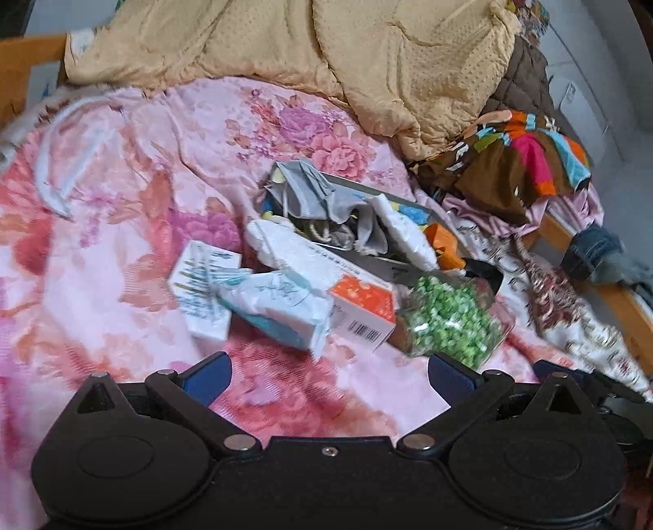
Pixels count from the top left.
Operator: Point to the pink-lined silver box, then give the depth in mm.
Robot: I'd need a view that shows the pink-lined silver box, and this one doesn't.
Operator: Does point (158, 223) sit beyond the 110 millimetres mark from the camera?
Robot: yes
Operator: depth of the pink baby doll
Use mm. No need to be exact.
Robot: I can't tell, because I don't see any pink baby doll.
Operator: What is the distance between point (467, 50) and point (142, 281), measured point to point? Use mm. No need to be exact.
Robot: Close to 1016 millimetres.
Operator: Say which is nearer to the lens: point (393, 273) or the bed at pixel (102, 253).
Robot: The bed at pixel (102, 253) is nearer the lens.
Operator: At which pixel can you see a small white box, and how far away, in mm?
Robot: (204, 290), 214 millimetres
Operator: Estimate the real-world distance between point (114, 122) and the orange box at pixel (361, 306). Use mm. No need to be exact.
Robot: Around 358 millimetres, point to point.
